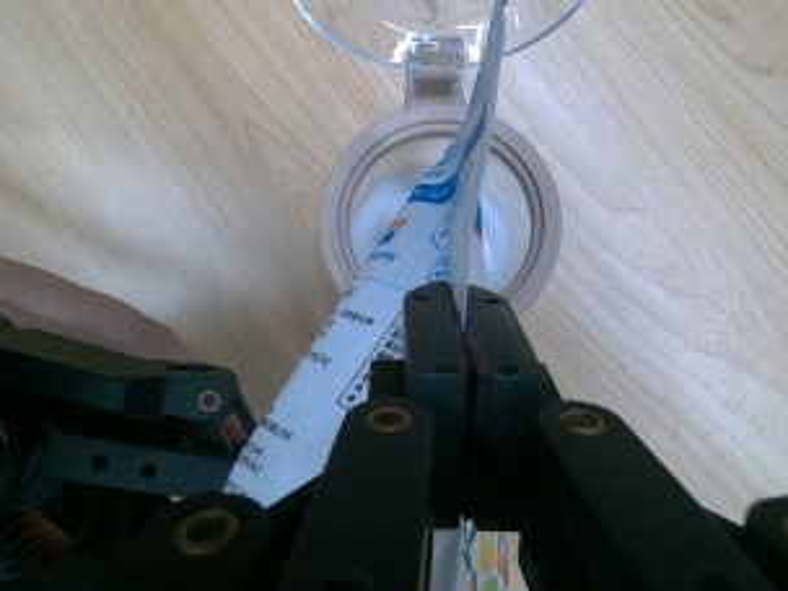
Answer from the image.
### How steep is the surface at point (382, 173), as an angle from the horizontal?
approx. 36 degrees

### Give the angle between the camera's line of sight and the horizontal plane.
approx. 86 degrees

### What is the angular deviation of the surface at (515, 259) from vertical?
approx. 50 degrees

